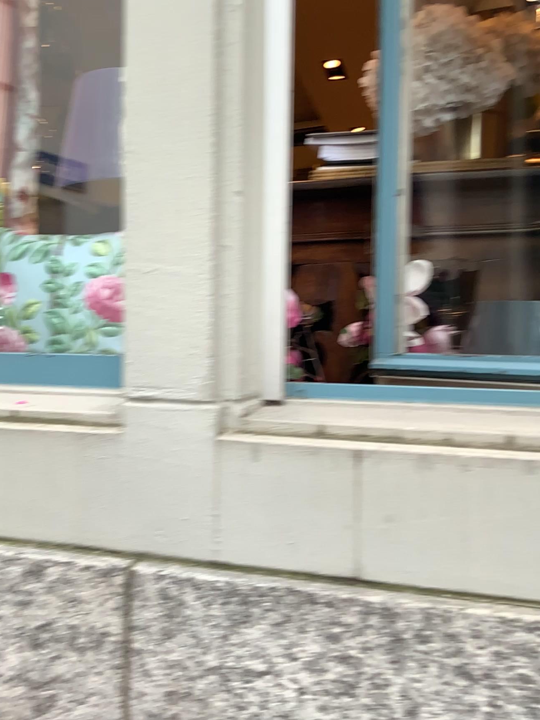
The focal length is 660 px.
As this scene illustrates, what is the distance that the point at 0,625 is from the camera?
789 mm

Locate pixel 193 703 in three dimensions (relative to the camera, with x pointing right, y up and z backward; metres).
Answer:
(-0.08, -0.37, -0.72)

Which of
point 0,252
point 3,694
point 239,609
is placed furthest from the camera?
point 0,252

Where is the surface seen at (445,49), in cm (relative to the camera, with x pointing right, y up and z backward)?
(36, 63, -134)

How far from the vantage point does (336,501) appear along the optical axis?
70cm

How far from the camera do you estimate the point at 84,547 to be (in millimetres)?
782

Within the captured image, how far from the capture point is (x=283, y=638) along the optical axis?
694 mm

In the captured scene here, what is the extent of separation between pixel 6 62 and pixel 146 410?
98cm

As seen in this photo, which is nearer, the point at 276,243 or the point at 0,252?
the point at 276,243

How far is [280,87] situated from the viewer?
803mm

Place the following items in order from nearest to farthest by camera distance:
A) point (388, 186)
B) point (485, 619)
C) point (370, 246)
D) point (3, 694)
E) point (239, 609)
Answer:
point (485, 619)
point (239, 609)
point (3, 694)
point (388, 186)
point (370, 246)

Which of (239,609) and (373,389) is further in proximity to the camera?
(373,389)

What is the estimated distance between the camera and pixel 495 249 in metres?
1.42

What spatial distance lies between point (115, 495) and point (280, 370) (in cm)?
24

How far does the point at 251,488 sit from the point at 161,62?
1.59 ft

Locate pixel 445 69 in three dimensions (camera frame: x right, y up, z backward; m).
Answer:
(0.36, 0.60, -1.35)

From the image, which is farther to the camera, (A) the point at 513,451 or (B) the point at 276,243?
(B) the point at 276,243

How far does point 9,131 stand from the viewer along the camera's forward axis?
4.41 ft

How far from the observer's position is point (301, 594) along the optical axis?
0.70 metres

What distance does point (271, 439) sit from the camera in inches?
28.1

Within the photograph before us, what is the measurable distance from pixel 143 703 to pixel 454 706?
334 mm

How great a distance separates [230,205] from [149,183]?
97mm

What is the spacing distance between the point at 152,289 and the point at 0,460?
28 cm
